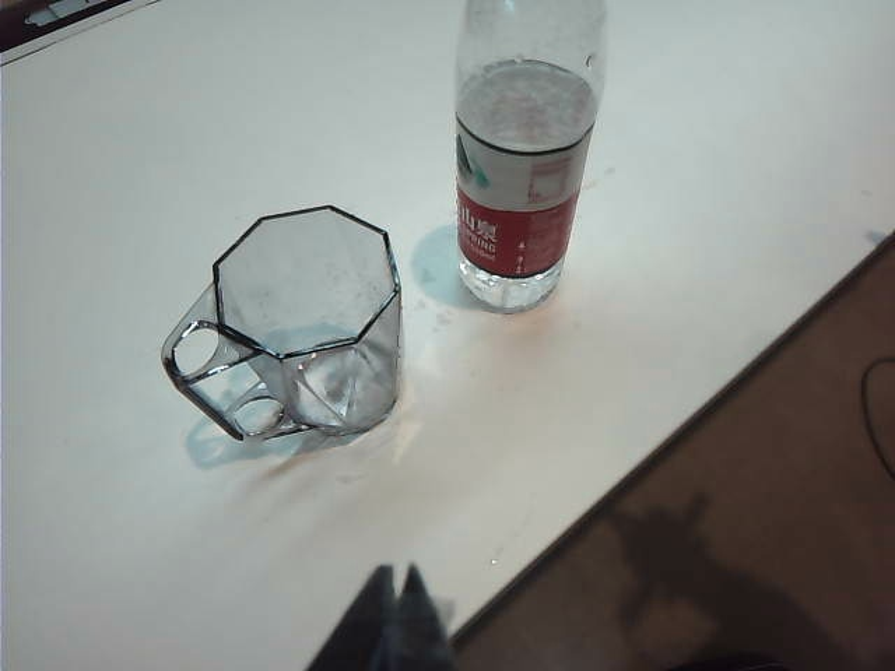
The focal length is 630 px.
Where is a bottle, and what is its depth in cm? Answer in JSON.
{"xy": [529, 55], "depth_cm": 25.9}
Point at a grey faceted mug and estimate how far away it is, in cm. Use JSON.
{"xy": [297, 320], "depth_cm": 35.7}
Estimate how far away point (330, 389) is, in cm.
28.9
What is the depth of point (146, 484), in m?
0.33
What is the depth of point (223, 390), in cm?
35.8
